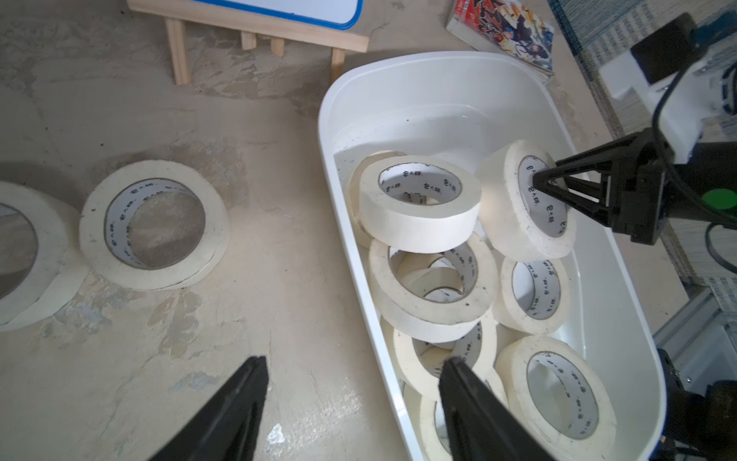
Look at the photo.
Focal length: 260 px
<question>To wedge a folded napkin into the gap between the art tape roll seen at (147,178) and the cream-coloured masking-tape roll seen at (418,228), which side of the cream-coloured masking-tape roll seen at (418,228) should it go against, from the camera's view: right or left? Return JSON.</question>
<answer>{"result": "left"}</answer>
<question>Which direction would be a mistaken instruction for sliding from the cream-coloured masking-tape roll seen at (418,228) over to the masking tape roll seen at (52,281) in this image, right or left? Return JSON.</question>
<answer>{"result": "right"}</answer>
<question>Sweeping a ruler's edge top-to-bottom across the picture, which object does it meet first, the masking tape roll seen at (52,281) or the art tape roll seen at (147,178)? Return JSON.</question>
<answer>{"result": "the art tape roll"}</answer>
